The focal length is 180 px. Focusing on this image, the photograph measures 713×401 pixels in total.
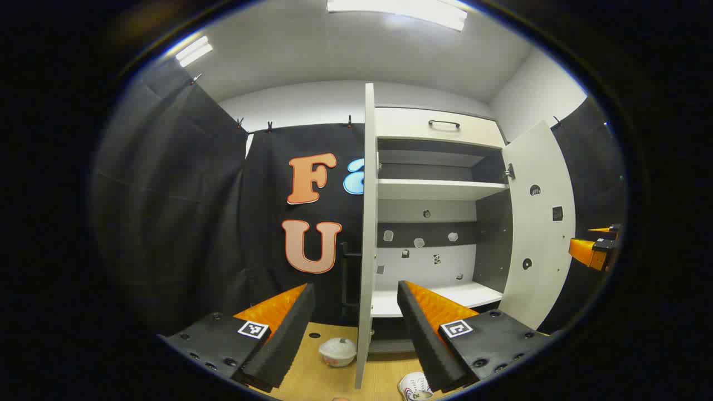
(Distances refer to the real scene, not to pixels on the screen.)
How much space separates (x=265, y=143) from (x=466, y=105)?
8.072ft

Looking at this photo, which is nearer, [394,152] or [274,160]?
[394,152]

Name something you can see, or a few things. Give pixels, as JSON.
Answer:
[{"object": "small white bowl", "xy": [337, 351]}]

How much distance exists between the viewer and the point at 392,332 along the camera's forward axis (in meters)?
0.511

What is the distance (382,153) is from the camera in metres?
0.658

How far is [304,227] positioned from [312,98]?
1671 mm

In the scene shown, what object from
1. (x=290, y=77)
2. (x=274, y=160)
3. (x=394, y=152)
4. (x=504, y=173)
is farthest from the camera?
(x=290, y=77)

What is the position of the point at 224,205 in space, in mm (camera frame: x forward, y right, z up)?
(798, -737, -21)

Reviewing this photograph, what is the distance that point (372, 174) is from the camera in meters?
0.343

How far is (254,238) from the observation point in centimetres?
86.2

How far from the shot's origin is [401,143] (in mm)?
539

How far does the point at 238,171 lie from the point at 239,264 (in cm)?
63.3

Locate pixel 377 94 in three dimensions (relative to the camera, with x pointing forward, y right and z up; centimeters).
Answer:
(177.5, 25.4, 145.8)

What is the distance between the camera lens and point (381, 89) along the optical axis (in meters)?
1.788

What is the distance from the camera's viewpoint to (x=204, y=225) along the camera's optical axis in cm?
63.4

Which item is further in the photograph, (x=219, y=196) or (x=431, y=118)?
(x=219, y=196)

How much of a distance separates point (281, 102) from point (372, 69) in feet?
3.954

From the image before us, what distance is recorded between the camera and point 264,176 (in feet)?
3.066
